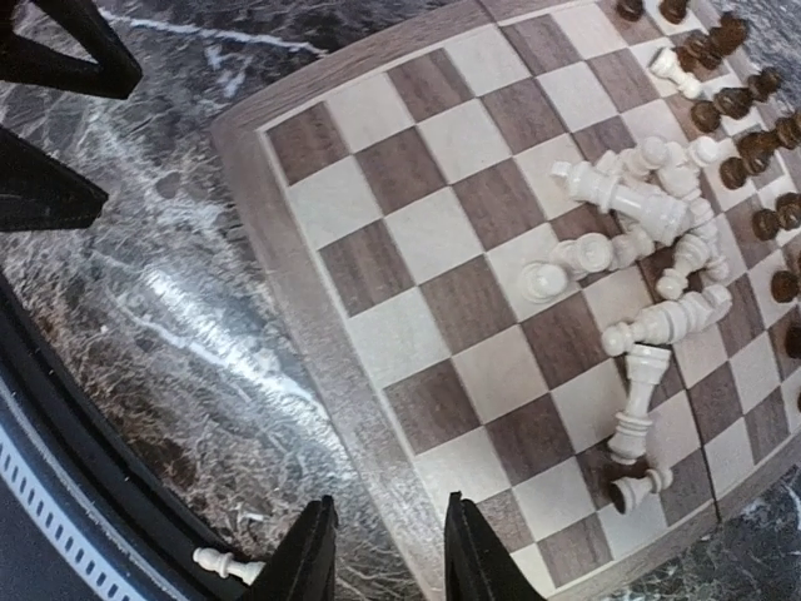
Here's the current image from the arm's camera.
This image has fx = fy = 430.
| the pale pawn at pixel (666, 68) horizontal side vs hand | right |
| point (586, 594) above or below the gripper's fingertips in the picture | below |
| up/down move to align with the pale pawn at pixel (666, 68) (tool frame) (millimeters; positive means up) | 120 |
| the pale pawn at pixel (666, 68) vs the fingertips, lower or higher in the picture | higher |
